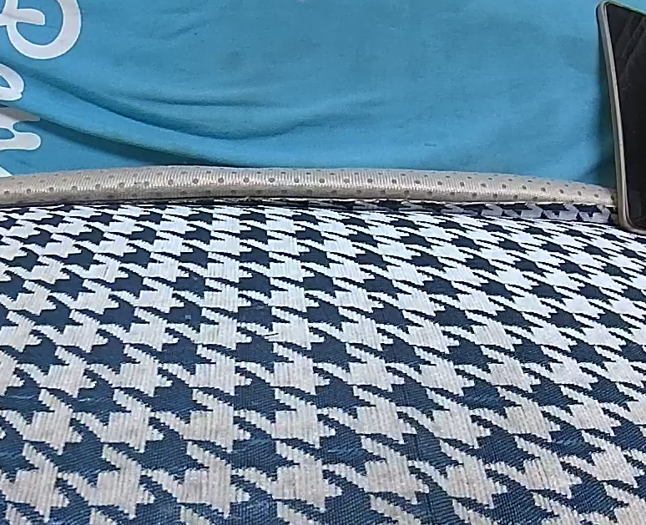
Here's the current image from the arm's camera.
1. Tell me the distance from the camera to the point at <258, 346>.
21.2 cm.
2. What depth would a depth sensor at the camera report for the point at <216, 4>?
33.8 cm.
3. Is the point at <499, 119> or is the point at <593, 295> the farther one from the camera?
The point at <499, 119>.
